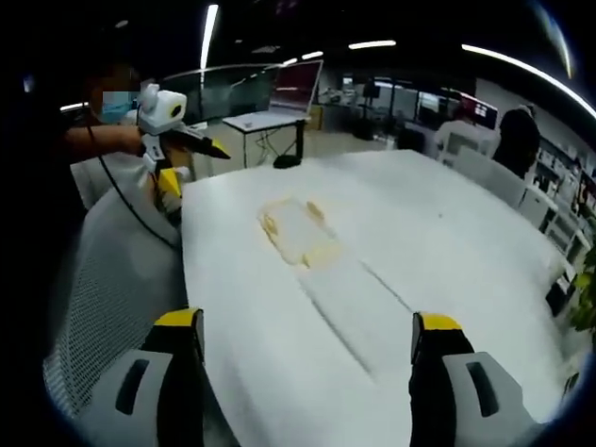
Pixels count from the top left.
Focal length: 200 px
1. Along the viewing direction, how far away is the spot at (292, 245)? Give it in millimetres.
Looks like 346 mm.
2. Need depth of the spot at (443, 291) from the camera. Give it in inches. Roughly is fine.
That's 10 in.
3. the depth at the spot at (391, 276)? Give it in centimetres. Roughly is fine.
That's 29 cm.
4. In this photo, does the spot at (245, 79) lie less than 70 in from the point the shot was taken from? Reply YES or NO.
NO.
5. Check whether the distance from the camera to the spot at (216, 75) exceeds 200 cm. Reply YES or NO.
YES.
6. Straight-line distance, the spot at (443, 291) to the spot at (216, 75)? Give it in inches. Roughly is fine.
roughly 229 in
